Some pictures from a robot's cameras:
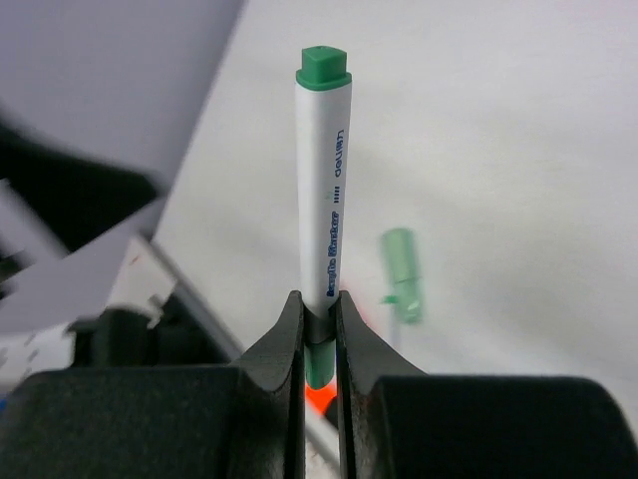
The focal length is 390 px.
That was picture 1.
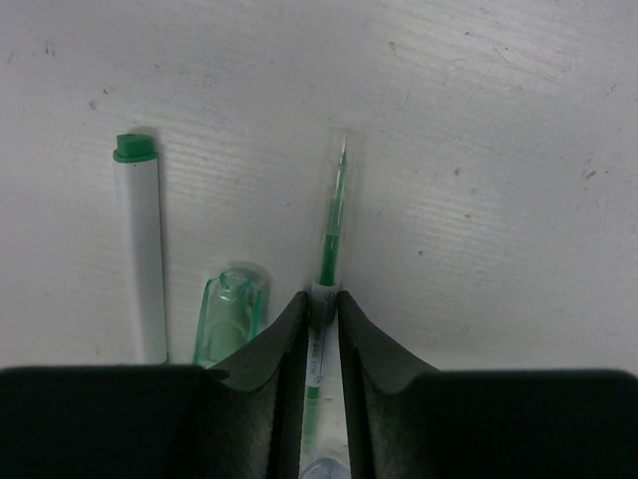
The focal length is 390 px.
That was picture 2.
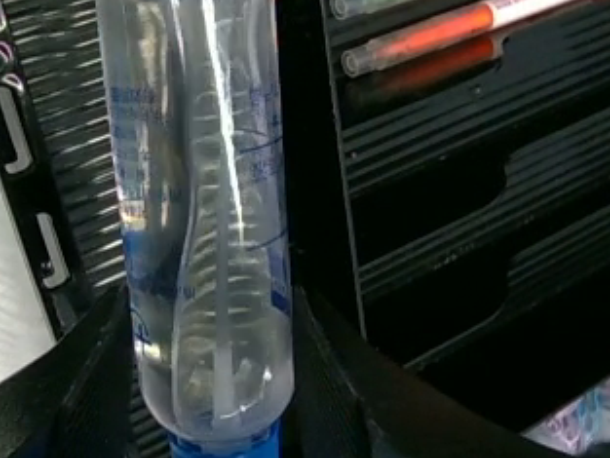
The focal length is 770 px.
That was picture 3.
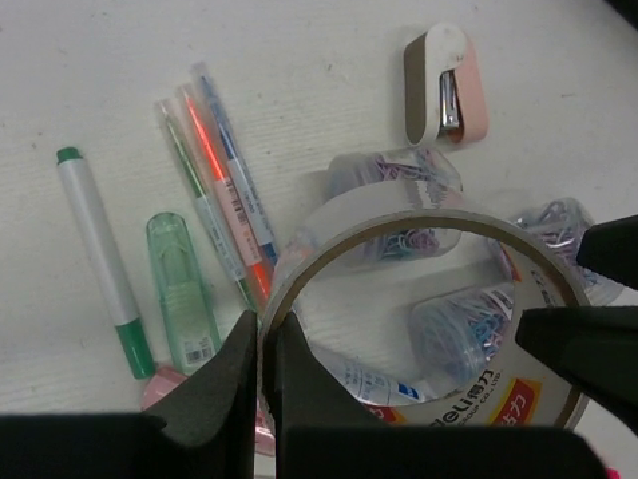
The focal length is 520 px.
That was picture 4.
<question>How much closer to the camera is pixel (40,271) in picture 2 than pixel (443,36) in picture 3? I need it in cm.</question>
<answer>9.0</answer>
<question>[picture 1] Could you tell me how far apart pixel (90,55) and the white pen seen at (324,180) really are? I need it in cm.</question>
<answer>62.1</answer>
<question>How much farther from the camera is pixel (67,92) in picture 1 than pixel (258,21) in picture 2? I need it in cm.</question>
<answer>44.4</answer>
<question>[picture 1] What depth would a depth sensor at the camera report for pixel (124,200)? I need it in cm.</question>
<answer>19.4</answer>
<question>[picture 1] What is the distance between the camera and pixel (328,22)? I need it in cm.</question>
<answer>48.8</answer>
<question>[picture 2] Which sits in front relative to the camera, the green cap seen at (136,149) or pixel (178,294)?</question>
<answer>green cap seen at (136,149)</answer>
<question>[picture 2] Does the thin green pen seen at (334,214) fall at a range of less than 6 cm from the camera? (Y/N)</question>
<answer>N</answer>
